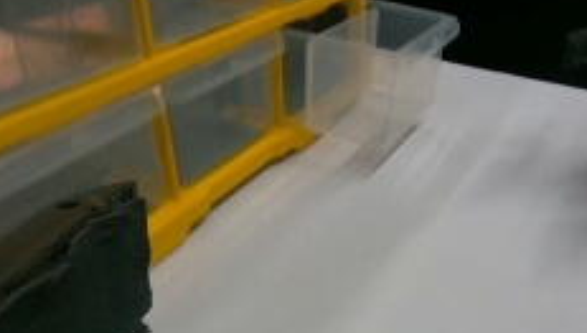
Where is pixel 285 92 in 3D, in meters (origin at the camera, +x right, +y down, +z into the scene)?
(-0.004, -0.059, 0.447)

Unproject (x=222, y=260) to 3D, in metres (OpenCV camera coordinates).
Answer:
(-0.044, 0.060, 0.357)

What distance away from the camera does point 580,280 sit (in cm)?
32.4

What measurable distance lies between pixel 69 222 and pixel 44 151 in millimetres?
215

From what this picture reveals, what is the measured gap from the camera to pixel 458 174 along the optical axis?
0.438 m

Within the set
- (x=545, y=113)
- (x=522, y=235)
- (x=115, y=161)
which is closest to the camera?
(x=115, y=161)

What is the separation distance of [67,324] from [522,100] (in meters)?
0.560

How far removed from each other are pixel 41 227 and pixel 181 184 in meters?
0.298

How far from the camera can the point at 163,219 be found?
1.167 feet

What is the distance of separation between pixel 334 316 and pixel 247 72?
187 millimetres

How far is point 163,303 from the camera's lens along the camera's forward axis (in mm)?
327

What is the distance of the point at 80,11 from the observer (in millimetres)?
286

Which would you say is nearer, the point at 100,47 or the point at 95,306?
the point at 95,306

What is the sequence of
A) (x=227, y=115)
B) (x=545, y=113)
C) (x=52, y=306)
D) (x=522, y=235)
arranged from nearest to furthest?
(x=52, y=306) → (x=522, y=235) → (x=227, y=115) → (x=545, y=113)

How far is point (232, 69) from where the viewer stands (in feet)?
1.229

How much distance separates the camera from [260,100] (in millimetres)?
430

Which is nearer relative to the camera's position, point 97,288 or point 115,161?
point 97,288

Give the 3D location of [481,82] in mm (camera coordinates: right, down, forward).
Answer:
(211, -94, 599)

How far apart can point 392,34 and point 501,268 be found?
247mm

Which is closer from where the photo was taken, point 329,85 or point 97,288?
point 97,288

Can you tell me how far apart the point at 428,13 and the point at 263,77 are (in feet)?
0.525

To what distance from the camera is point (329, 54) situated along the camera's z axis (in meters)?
0.407

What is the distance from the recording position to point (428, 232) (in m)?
0.374
